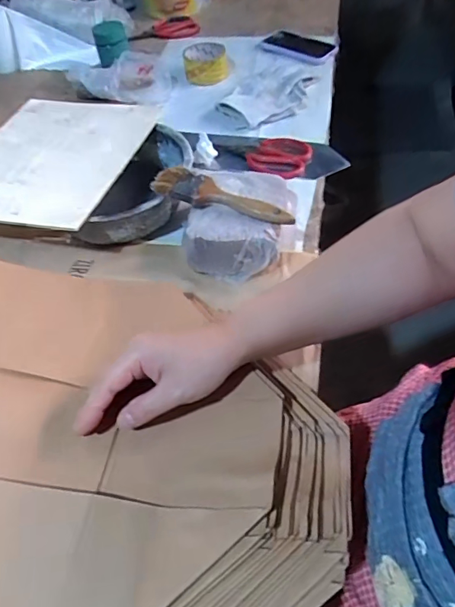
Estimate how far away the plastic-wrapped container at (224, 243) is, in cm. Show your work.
Edges: (181, 245), (278, 245)
True span parallel to the image plane: about 12.0 cm
Span in the image = 278 - 181 = 97 px
Focal length: about 460 px
Depth = focal length * true span / span in the image = 460 * 12.0 / 97 = 56.9 cm
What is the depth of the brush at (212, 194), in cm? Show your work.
Edges: (157, 174), (294, 224)
True span parallel to the image plane: about 17.7 cm
Span in the image = sqrt((294 - 157)^2 + (224 - 174)^2) = 146 px
Depth = focal length * true span / span in the image = 460 * 17.7 / 146 = 55.8 cm
